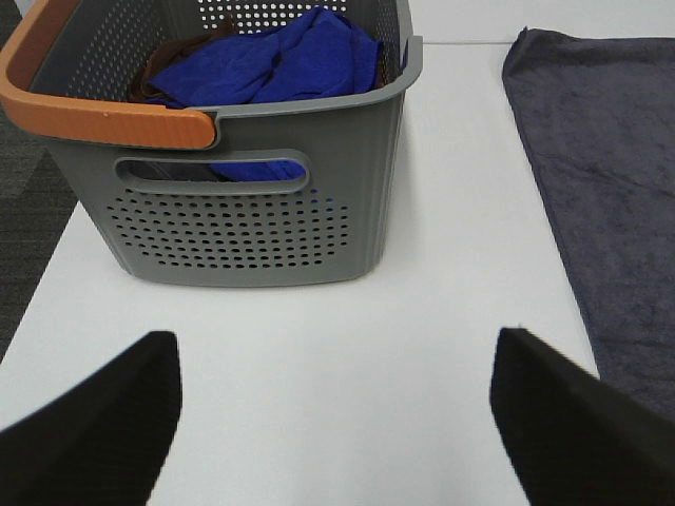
How much should the hand move up or down, in its own frame, to line up with the curved orange plastic handle @ (141, 125)? Reply in plain English. Aligning the fingers with the curved orange plastic handle @ (141, 125), as seen in the wrist camera, takes a vertical move of 2.5 cm up.
lateral delta fingertips to the basket @ (310, 229)
Reply in plain English. Taken left-right from the claw, the basket @ (310, 229) is located 1.4 cm left.
Where is the curved orange plastic handle @ (141, 125) left-right relative to the gripper fingers, and how far? Reply in plain English. Taken left-right from the claw, the curved orange plastic handle @ (141, 125) is located 10.2 cm left.
